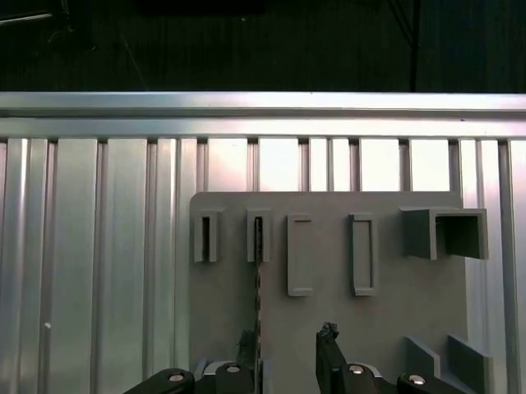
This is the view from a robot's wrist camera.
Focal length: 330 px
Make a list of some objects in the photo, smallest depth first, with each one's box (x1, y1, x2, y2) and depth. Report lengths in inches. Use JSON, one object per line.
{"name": "thin dark chain", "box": [254, 218, 263, 394], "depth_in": 8.9}
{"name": "gray plastic board", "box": [191, 192, 467, 394], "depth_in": 9.6}

